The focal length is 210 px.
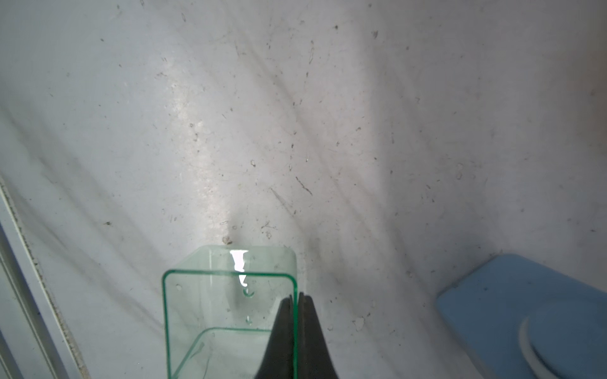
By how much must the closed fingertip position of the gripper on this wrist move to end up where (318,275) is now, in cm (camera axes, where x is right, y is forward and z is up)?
(1.4, 3.4, 0.2)

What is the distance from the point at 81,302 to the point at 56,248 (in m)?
0.034

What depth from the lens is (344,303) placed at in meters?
0.133

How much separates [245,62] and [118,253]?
0.412ft

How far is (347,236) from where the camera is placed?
12.6cm

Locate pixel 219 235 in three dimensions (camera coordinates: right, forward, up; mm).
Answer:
(-44, 124, -25)

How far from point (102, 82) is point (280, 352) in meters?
0.144

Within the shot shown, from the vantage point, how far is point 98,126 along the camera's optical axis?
4.48 inches

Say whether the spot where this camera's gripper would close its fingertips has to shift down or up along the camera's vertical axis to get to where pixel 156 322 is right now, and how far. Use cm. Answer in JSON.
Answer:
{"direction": "down", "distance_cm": 2.7}

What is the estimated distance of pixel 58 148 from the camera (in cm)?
11.5

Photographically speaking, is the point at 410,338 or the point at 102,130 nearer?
the point at 102,130

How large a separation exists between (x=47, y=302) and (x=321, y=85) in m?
0.203

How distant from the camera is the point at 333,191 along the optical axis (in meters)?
0.121

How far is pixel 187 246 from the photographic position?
125mm

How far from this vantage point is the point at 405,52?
0.361 feet

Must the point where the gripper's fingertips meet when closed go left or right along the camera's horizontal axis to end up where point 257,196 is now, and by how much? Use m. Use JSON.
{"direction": "left", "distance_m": 0.022}

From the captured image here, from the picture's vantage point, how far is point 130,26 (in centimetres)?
10.6

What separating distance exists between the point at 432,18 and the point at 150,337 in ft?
0.771

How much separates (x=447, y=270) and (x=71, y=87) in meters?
0.232

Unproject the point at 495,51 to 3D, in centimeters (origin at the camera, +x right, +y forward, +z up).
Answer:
(10.5, 11.1, 6.7)

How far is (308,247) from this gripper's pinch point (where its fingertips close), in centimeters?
3.7

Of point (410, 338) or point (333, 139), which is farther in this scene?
point (410, 338)

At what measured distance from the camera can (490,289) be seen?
109 millimetres

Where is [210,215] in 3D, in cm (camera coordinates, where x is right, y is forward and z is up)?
(-4.9, 12.2, -1.4)
